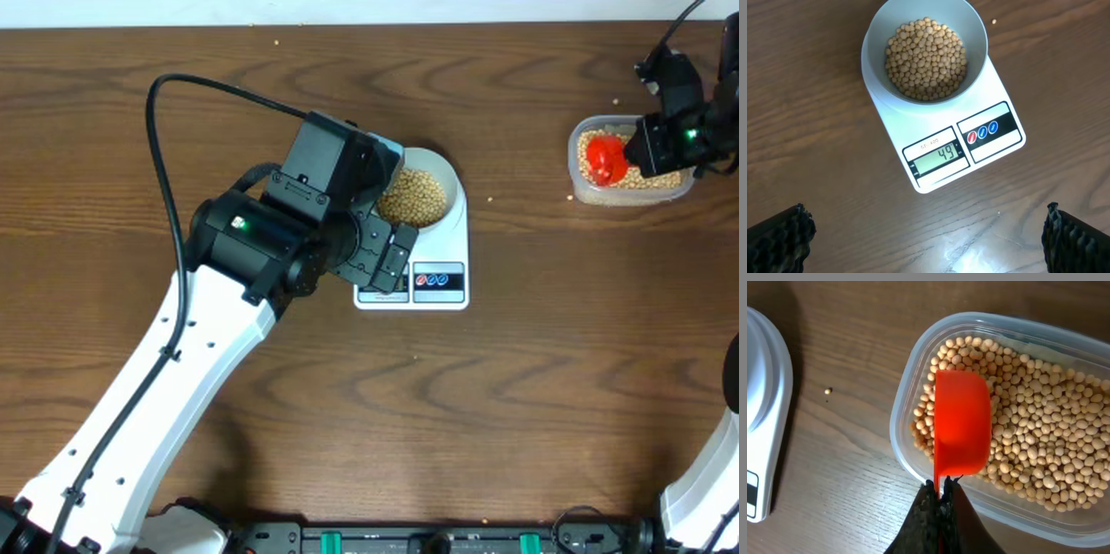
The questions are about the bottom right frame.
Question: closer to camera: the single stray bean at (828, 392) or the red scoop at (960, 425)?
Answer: It looks like the red scoop is nearer.

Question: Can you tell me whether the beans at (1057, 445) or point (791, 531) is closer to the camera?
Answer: I'd say the beans at (1057, 445).

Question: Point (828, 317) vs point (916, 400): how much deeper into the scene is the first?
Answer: Around 8.2 cm, I think.

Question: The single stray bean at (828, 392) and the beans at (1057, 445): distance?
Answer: roughly 21.6 cm

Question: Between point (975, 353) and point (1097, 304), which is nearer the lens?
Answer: Going with point (975, 353).

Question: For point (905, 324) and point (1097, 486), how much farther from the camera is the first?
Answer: Estimated 7.3 cm.

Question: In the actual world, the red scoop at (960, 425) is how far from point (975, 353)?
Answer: I get 7.2 cm.

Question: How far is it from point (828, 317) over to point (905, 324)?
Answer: roughly 8.3 cm

